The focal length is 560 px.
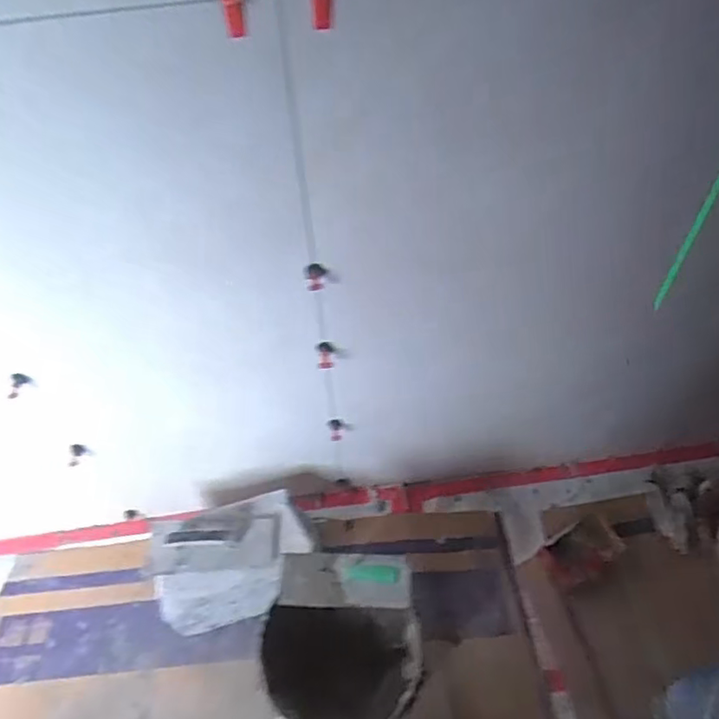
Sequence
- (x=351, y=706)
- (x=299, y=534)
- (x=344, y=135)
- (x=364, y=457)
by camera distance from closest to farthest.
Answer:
(x=344, y=135) < (x=351, y=706) < (x=299, y=534) < (x=364, y=457)

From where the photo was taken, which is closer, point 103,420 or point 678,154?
point 678,154

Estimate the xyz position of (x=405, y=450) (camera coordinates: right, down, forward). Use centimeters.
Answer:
(11.7, 23.0, 144.5)

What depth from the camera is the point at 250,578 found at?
123.5 cm

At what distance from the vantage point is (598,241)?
109.1 centimetres

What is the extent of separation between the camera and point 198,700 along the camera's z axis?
4.170 feet

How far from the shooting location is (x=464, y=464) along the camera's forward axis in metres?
1.555

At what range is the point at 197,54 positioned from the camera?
0.625 meters

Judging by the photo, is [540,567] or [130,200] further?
[540,567]

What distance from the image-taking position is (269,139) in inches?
29.57

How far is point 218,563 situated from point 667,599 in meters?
1.071

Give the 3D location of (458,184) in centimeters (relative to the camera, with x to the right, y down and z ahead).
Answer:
(16.1, -28.4, 90.1)

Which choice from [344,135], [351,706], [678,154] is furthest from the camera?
[351,706]

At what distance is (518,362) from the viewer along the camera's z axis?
4.354 ft

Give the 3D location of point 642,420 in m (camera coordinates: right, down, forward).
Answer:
(0.745, 0.159, 1.515)

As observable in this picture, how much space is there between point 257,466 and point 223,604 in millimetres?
308

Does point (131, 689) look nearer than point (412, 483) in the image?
Yes

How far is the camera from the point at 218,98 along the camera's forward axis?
687mm

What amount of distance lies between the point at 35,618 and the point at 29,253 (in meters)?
1.009

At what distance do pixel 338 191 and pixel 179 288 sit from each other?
0.331 meters

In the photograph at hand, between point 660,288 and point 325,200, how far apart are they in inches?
30.70

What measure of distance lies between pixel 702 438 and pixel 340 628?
110.1cm

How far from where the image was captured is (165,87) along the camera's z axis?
66.5 cm
